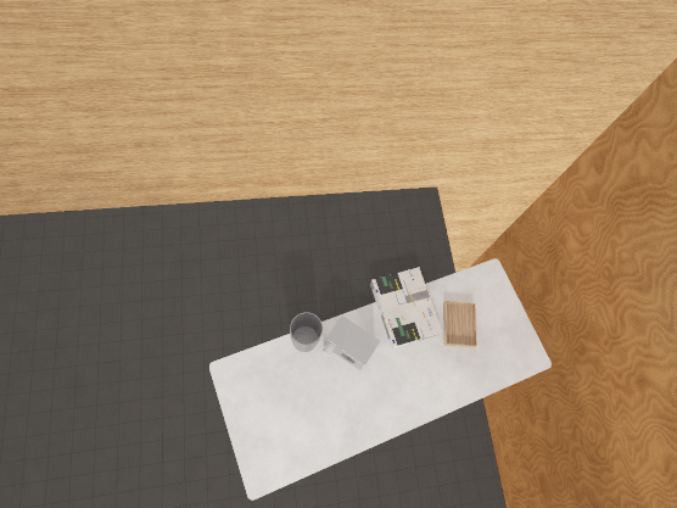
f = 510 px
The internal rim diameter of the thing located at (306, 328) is 5 cm.
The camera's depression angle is 69°.
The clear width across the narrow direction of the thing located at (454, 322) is 5 cm.
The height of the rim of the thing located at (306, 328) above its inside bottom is 8 cm.
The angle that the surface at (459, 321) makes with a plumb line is 90°.
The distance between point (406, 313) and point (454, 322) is 10 cm.
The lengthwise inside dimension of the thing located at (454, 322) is 8 cm.
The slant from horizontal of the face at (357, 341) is 0°.
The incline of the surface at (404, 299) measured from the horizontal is 0°.
